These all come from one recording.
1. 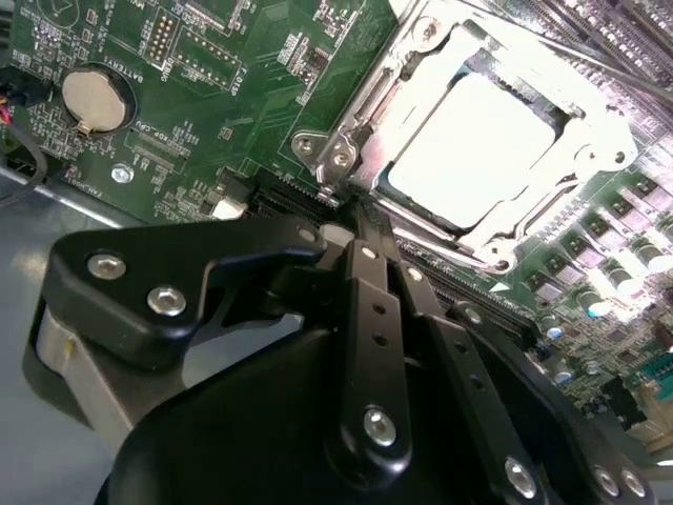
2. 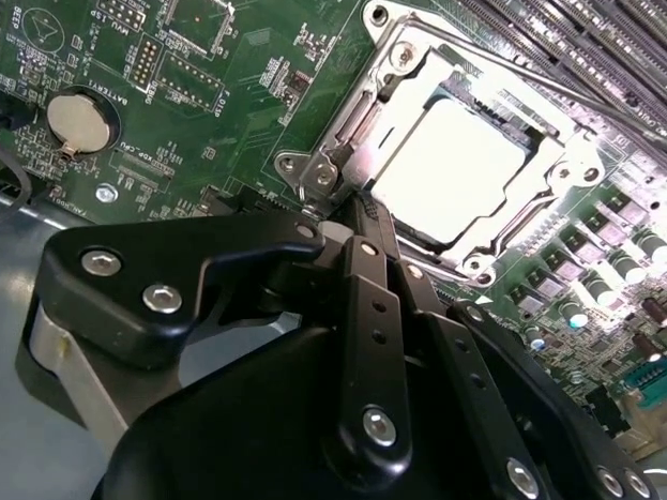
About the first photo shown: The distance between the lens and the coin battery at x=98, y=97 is 13.4 centimeters.
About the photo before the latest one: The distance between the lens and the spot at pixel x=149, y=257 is 8.1 centimeters.
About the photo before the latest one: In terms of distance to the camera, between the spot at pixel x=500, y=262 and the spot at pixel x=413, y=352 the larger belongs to the spot at pixel x=500, y=262.
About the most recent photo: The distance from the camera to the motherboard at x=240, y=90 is 13.9 centimeters.
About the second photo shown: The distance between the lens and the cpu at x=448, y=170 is 14.4 centimeters.
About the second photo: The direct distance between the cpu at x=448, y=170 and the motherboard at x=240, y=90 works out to 7.4 centimeters.
